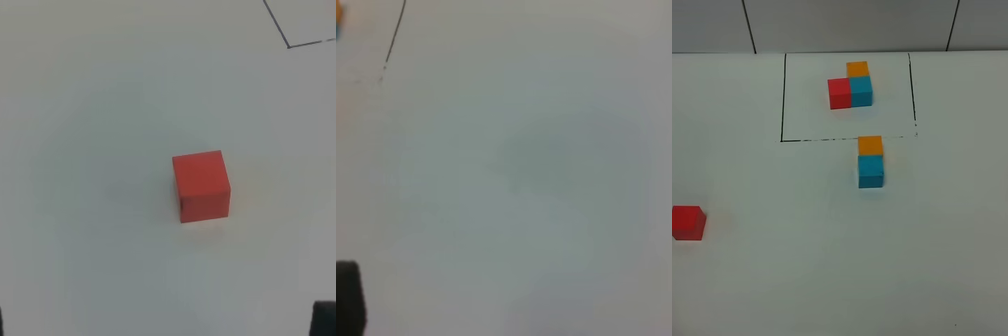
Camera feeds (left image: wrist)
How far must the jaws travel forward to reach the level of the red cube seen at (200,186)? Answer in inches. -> 9.3
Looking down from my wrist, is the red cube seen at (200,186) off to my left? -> No
